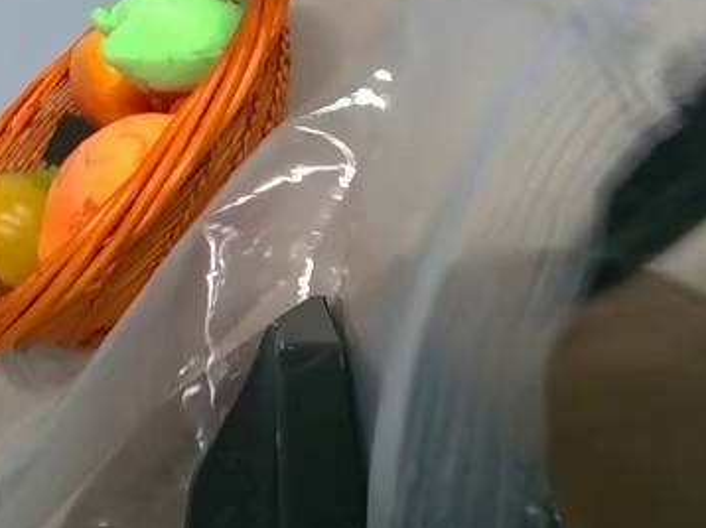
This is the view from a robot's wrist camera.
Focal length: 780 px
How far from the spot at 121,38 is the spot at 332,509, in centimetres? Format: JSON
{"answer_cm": 33.6}

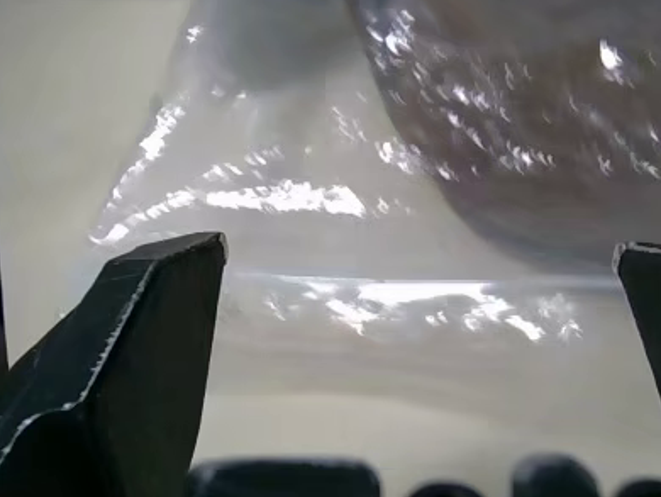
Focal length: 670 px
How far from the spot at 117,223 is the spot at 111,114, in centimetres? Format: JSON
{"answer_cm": 5.1}

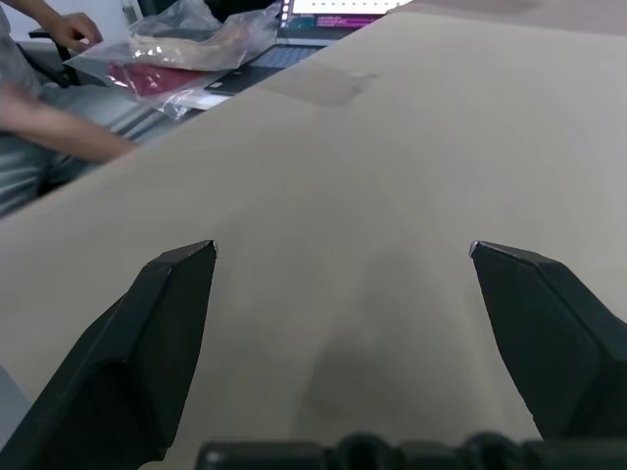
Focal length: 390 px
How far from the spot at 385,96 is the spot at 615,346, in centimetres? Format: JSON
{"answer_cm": 20.1}

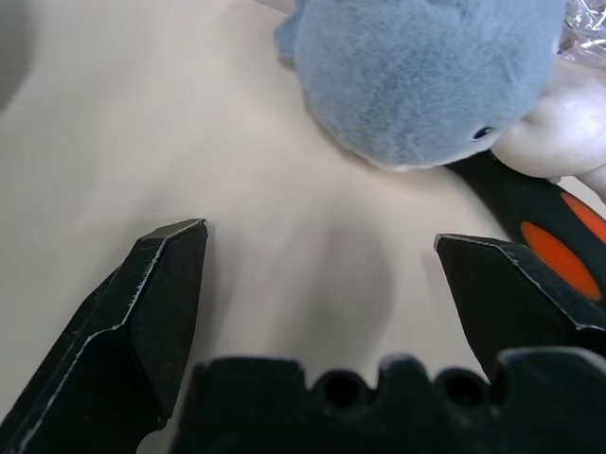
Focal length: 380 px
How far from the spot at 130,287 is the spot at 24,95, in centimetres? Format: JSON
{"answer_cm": 8.3}

